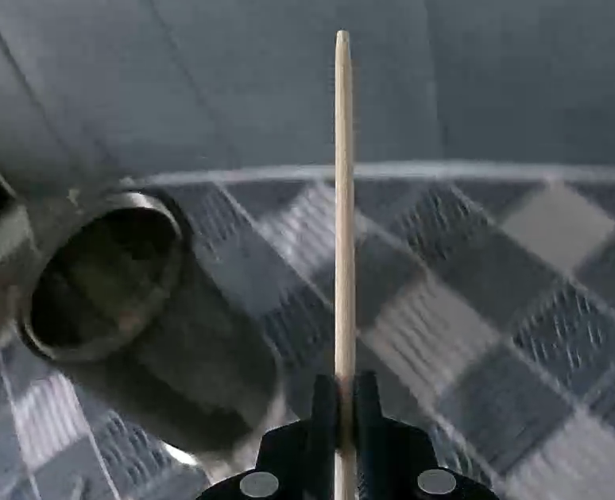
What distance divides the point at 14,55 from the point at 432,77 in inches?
16.15

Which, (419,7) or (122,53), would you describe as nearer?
(419,7)

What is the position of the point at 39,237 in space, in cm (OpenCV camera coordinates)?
(-33.0, -1.8, 53.8)

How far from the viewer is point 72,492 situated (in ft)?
1.072

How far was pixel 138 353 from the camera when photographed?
8.16 inches

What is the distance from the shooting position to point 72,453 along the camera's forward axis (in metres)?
0.349

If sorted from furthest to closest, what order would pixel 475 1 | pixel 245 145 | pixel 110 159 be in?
pixel 110 159, pixel 245 145, pixel 475 1

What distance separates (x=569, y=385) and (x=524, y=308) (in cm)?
6.8

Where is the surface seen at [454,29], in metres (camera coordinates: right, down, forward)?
(0.102, -0.158, 0.313)

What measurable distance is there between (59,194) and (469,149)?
1.629ft

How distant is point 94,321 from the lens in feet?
0.895

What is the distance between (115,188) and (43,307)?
1.110 ft

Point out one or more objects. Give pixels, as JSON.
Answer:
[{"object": "holder cup", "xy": [129, 312]}]

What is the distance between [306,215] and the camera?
44.3cm

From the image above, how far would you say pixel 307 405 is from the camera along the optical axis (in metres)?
0.332

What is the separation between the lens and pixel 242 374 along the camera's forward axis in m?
0.274

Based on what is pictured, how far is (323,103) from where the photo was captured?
0.400 meters
